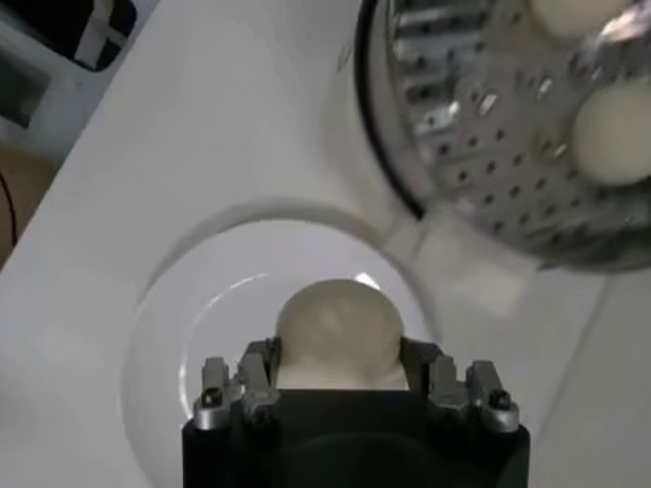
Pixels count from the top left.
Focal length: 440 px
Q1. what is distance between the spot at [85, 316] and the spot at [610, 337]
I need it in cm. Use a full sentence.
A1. The spot at [85, 316] and the spot at [610, 337] are 58.6 cm apart.

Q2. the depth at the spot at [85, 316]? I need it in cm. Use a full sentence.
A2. The spot at [85, 316] has a depth from the camera of 41.5 cm.

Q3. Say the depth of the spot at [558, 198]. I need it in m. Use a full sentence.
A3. Measured from the camera, the spot at [558, 198] is 0.356 m away.

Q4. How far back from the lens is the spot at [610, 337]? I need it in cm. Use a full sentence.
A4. The spot at [610, 337] is at a depth of 52.9 cm.

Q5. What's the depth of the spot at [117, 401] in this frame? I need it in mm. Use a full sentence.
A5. The camera sees the spot at [117, 401] at a depth of 418 mm.

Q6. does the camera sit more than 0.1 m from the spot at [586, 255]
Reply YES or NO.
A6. YES

